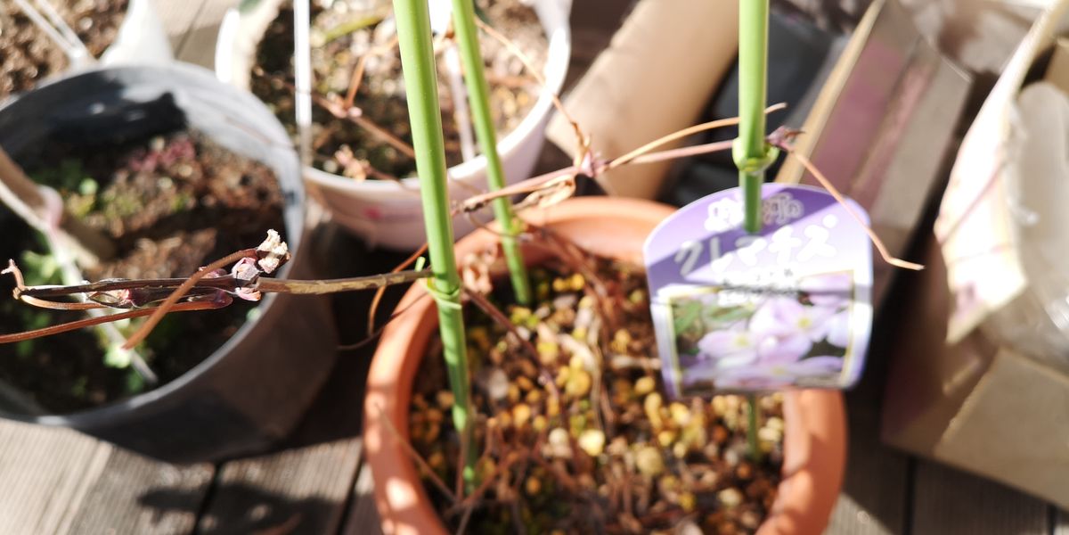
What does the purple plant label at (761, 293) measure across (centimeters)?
About 8.2cm across.
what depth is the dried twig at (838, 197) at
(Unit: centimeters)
That's 38.1cm.
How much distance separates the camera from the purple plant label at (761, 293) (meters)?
Maybe 0.416m.
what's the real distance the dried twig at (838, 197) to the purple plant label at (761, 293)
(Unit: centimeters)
Approximately 5.2cm.
